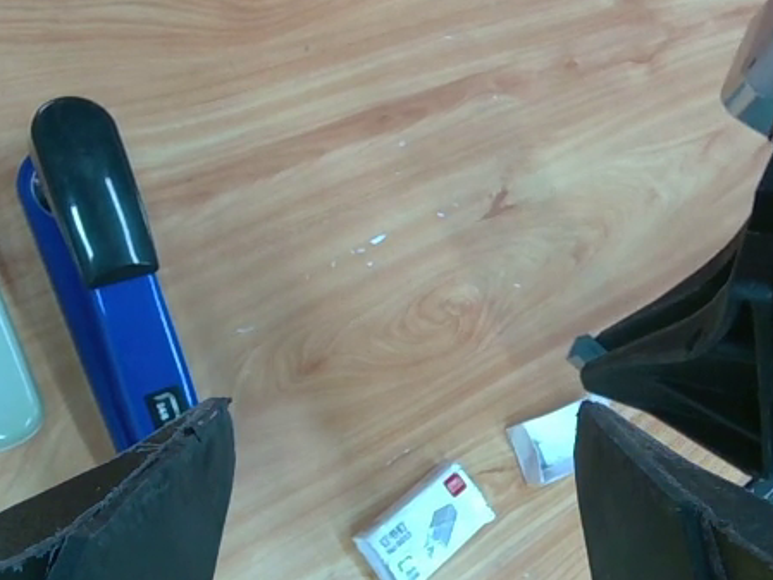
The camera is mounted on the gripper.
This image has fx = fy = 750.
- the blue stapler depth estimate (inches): 9.8
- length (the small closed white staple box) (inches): 2.3
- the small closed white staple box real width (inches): 1.2
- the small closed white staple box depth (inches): 12.3
